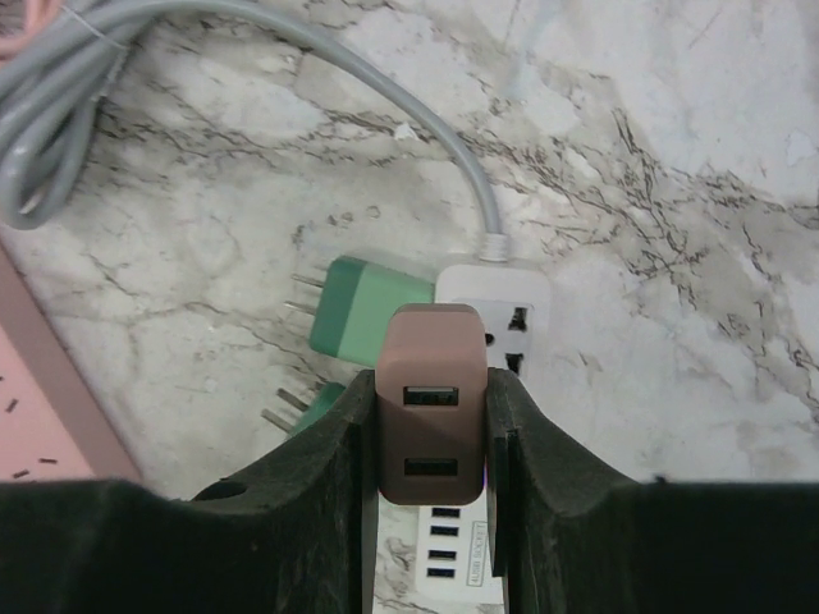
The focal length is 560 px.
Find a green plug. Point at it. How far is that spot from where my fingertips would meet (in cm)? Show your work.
Where the fingertips would meet: pixel (437, 379), depth ≈ 14.9 cm
Green plug: pixel (366, 288), depth ≈ 22.9 cm
Ahead = object depth - fingertip depth = 22.9 - 14.9 = 8.0 cm
Right of the fingertips ≈ -3.3 cm
Down from the fingertips ≈ -2.8 cm
Straight-line distance = √(ahead² + right² + down²) = √(8.0² + (-3.3)² + (-2.8)²) = 9.1 cm
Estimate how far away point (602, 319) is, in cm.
26.2
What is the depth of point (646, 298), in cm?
26.1
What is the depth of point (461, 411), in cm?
12.6
